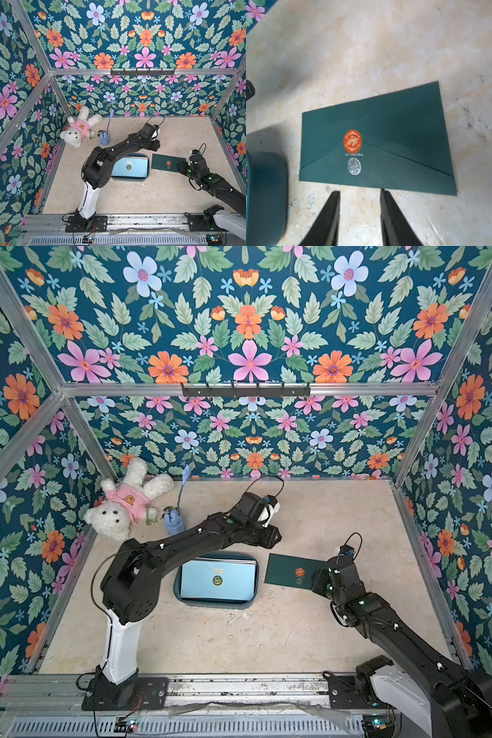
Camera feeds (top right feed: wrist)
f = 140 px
sideways alignment to the teal box @ (265, 191) = 13.1 centimeters to the left
the teal box @ (265, 191) axial distance ahead of gripper = 7.2 centimeters
